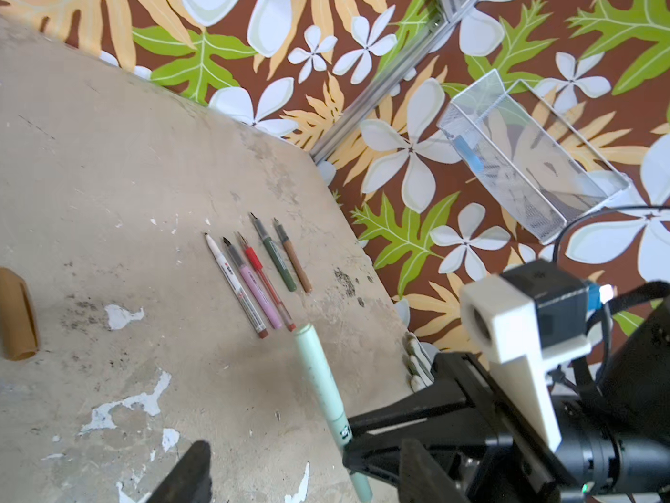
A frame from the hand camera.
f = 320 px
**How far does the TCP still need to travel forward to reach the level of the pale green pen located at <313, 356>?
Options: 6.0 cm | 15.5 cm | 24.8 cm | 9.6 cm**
6.0 cm

